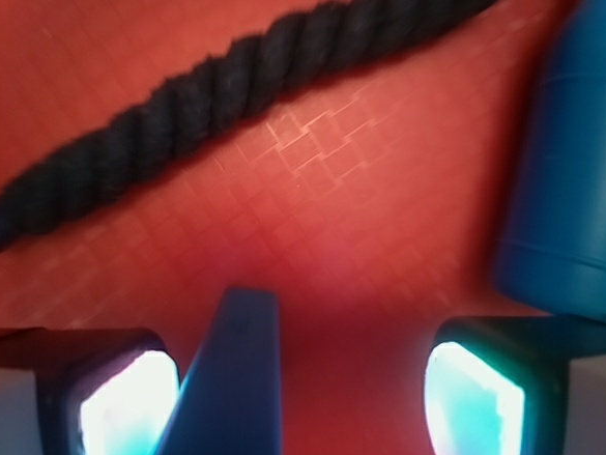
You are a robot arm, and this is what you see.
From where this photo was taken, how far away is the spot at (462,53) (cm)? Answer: 9.5 cm
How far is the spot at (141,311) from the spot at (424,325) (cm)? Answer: 8.2 cm
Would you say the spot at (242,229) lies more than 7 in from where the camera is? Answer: no
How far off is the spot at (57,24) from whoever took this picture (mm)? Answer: 83 mm
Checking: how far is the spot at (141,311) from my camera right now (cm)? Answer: 9.3 cm
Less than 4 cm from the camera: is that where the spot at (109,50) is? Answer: no
